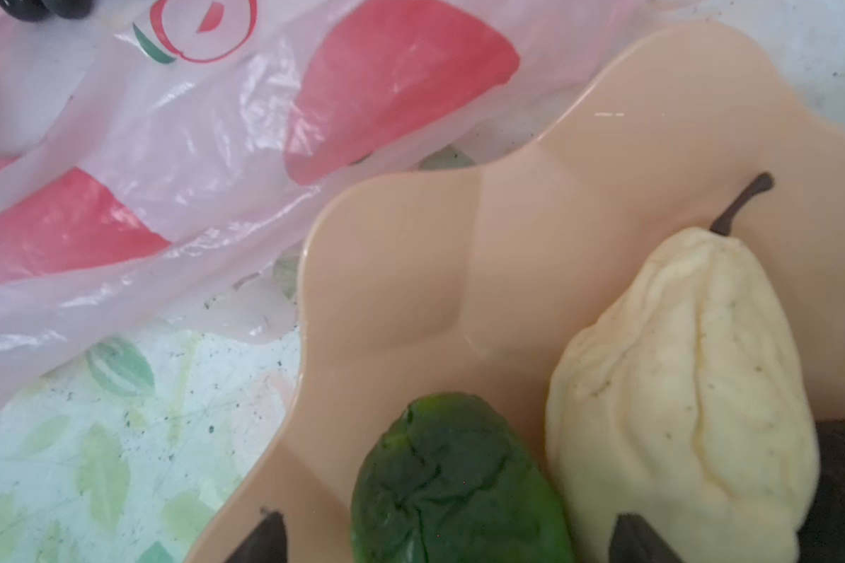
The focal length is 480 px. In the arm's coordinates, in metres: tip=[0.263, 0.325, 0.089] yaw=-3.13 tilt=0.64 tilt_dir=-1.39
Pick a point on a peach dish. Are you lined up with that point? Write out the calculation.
Peach dish: pixel (518, 234)
Going straight down, the gripper lands at: (455, 531)
Error right in the image: about 0.014 m
Error up in the image: about 0.066 m
Image right, in the arm's axes = (cos(yaw), sin(yaw)) = (cos(-3.13), sin(-3.13)) = (-1.000, -0.012)
Image up, in the arm's axes = (-sin(yaw), cos(yaw)) = (0.012, -1.000)
Move = error right * image right + error up * image up = 0.014 * (-1.000, -0.012) + 0.066 * (0.012, -1.000) = (-0.013, -0.066) m
New position = tip + move = (0.263, 0.325) + (-0.013, -0.066) = (0.250, 0.259) m
Length of the move = sqrt((-0.013)^2 + (-0.066)^2) = 0.067 m
Lined up (within 0.02 m)? 0.067 >= 0.02, so no
